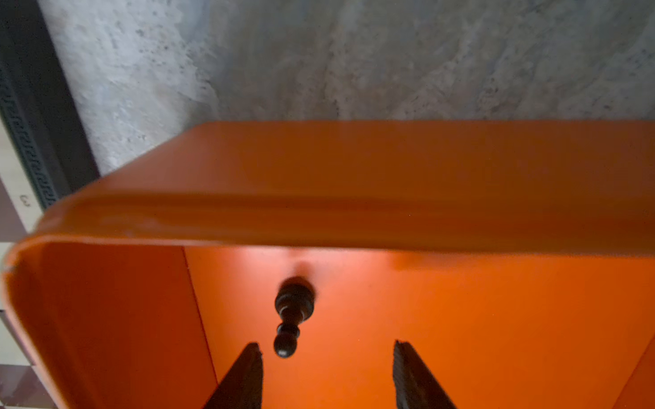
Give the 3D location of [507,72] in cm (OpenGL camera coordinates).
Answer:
(5.2, 3.6, -8.6)

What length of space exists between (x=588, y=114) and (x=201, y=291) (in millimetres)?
149

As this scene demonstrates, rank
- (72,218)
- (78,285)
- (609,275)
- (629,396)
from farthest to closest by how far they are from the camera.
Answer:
(629,396) → (609,275) → (78,285) → (72,218)

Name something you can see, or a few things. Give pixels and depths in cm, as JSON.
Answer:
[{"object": "table", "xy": [303, 41], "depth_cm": 8.6}]

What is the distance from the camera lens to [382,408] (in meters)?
0.15

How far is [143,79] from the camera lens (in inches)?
3.73

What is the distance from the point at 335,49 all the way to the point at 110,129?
0.269ft

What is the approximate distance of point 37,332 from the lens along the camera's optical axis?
63mm

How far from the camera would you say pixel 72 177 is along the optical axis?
101mm

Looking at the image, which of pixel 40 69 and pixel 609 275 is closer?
pixel 40 69

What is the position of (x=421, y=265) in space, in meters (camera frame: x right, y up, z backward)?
(0.035, -0.021, -0.114)

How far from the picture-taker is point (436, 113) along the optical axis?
92 mm

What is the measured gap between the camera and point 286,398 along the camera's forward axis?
0.516 feet

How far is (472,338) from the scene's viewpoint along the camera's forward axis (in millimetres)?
128

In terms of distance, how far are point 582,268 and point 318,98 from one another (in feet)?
0.35

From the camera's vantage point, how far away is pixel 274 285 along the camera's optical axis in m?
0.12

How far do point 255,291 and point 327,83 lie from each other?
8.3 cm
